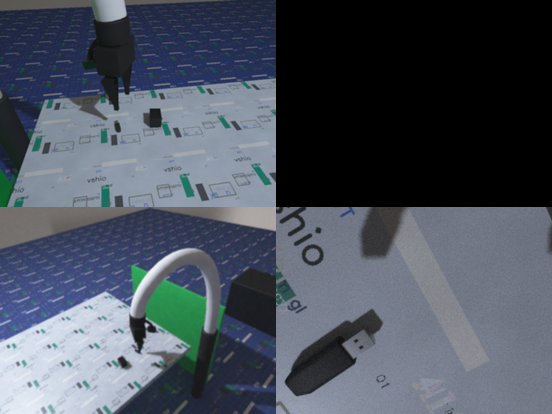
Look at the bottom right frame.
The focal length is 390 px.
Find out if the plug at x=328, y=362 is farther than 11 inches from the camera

No.

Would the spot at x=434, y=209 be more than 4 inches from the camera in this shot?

Yes.

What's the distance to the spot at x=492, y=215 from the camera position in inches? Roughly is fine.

About 6 inches.

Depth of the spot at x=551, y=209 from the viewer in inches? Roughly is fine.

About 6 inches.

